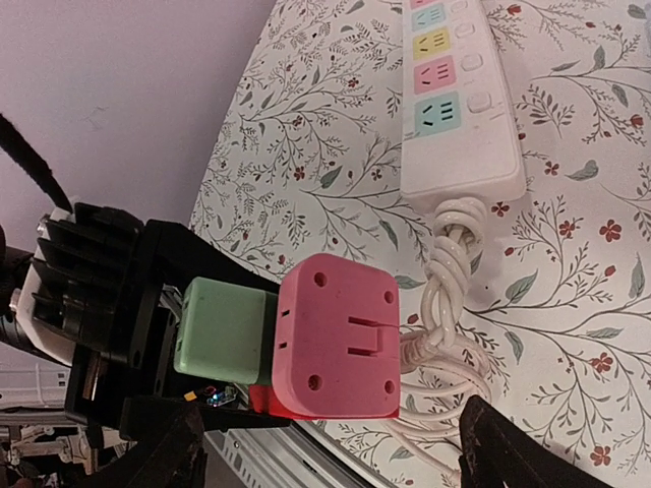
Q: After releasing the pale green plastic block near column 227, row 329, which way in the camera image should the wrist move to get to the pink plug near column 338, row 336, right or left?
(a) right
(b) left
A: (a)
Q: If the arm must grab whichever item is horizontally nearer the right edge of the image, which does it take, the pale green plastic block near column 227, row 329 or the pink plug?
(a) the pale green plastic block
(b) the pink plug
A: (b)
